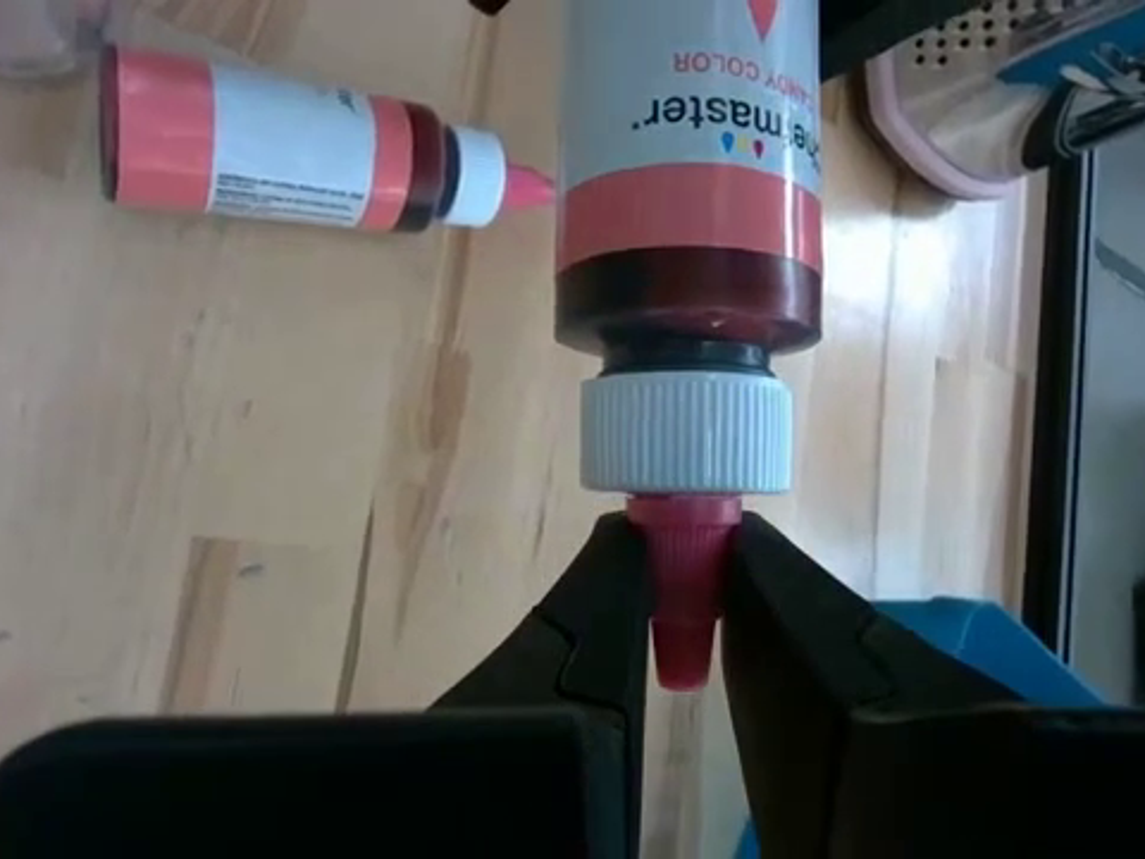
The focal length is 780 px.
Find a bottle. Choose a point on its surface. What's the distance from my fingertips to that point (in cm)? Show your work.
Where the fingertips would meet: at (699, 556), depth ≈ 10.9 cm
Bottle: at (237, 141), depth ≈ 17.8 cm
Ahead = object depth − fingertip depth = 17.8 − 10.9 = 6.9 cm
Right of the fingertips ≈ -10.0 cm
Down from the fingertips ≈ -8.4 cm
Straight-line distance = √(ahead² + right² + down²) = √(6.9² + (-10.0)² + (-8.4)²) = 14.8 cm
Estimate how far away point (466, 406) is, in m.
0.240
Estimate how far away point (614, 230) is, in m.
0.094
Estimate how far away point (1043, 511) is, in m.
0.424
